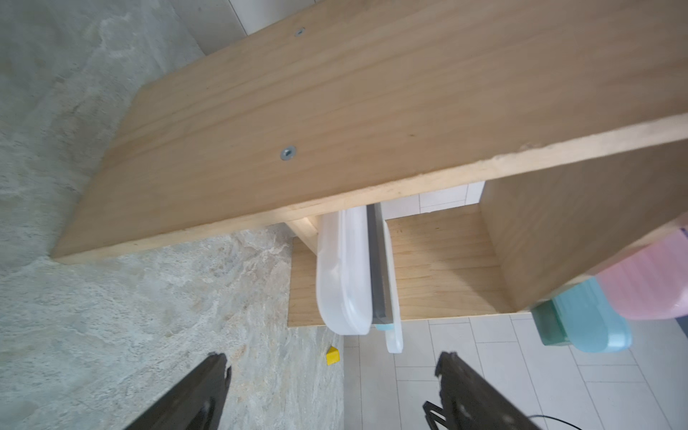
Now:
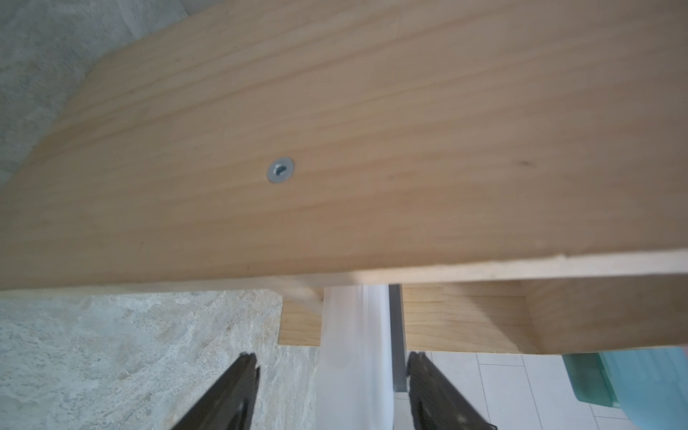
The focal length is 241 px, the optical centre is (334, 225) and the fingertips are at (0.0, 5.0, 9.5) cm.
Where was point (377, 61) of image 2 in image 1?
[342, 86]
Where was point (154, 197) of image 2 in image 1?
[209, 178]
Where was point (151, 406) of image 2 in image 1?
[190, 362]
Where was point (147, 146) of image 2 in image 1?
[196, 149]
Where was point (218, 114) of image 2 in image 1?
[243, 124]
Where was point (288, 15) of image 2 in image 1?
[286, 56]
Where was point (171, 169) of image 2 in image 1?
[217, 161]
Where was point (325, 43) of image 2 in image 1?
[311, 75]
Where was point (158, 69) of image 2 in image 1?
[193, 95]
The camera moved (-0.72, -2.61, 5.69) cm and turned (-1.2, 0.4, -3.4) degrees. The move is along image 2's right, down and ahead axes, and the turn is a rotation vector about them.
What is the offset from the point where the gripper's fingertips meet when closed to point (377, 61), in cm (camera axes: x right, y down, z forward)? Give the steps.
Match in image 1: (342, 86)
Lens distortion: small
Corrected for the turn = (342, 86) rotated by (1.2, -0.4, 3.4) degrees = (349, 80)
Shift in x = 349 - 377 = -28 px
Pixels from centre = 349 - 334 = 15 px
Depth = (focal length × move right - pixels from centre × move ahead) / shift = (241 × (-0.72) - 15 × 5.69) / (-28) = (-173.52 - 85.35) / (-28) = -258.87 / (-28) = 9.2 cm
Right of the camera ≈ 1.6 cm
Down from the camera ≈ -5.9 cm
From the fingertips = (right, down, depth) - fingertips = (1.6, -5.9, 9.2) - (0.0, 5.0, 9.5) = (1.6, -10.9, -0.3) cm
Between the fingers? no
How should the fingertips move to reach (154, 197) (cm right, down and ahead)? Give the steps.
Match in image 1: (209, 178)
Lens distortion: small
Corrected for the turn = (209, 178) rotated by (1.2, -0.4, 3.4) degrees = (209, 165)
Shift in x = 209 - 154 = 55 px
Pixels from centre = 209 - 334 = -125 px
Depth = (focal length × move right - pixels from centre × move ahead) / shift = (241 × (-0.72) - (-125) × 5.69) / 55 = (-173.52 - (-711.25)) / 55 = 537.73 / 55 = 9.8 cm
Right of the camera = (x - centre x) × depth / focal length = (154 - 334) × 9.8 / 241 = -7.3 cm
Down from the camera = (y - centre y) × depth / focal length = (197 - 225) × 9.8 / 241 = -1.1 cm
From the fingertips = (right, down, depth) - fingertips = (-7.3, -1.1, 9.8) - (0.0, 5.0, 9.5) = (-7.3, -6.1, 0.3) cm
Between the fingers? no
